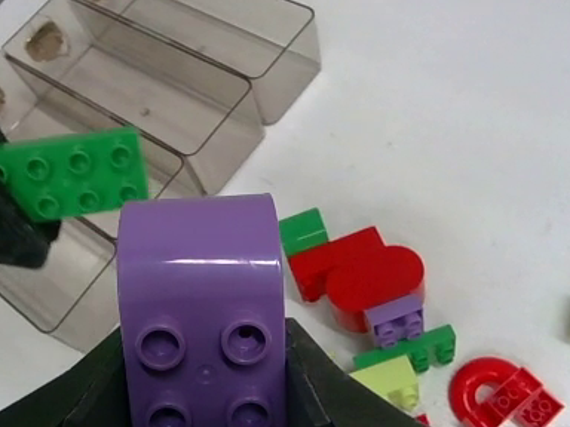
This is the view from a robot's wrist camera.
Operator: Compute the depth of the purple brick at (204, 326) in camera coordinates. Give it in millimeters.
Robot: 112 millimeters
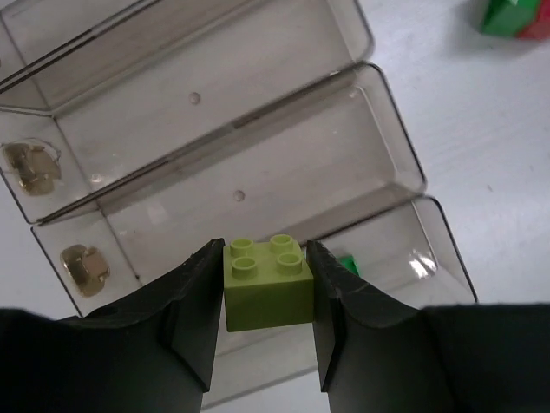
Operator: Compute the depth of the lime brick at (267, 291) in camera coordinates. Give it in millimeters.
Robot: 112 millimeters
